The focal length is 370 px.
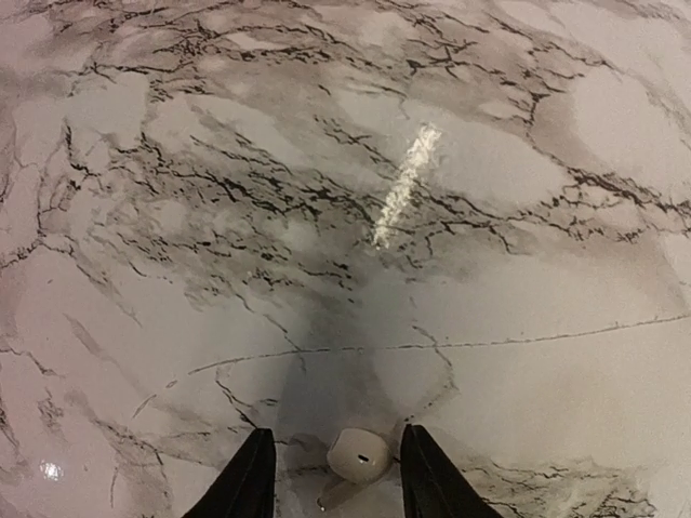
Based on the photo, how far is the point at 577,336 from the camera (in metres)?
0.099

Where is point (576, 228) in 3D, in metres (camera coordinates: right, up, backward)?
(0.072, 0.009, -0.100)

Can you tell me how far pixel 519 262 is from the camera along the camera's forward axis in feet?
0.331

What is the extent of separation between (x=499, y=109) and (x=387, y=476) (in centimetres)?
11.8

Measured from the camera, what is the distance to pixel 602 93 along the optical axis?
10.2 centimetres

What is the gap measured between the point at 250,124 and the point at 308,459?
0.338ft

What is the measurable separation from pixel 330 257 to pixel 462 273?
3.7cm

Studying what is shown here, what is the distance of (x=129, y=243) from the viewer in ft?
0.350

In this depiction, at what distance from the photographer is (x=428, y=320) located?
0.101 m

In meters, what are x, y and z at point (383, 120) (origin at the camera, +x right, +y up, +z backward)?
(0.011, 0.041, -0.104)

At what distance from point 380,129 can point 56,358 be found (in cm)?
14.0

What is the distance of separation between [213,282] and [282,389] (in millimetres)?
37

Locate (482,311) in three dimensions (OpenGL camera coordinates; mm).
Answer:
(39, -15, -101)

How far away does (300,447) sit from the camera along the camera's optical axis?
10.1cm

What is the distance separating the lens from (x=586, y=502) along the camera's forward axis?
9.5cm

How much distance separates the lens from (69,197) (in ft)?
0.356

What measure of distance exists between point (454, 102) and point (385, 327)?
2.77 inches

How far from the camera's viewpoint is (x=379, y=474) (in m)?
0.098
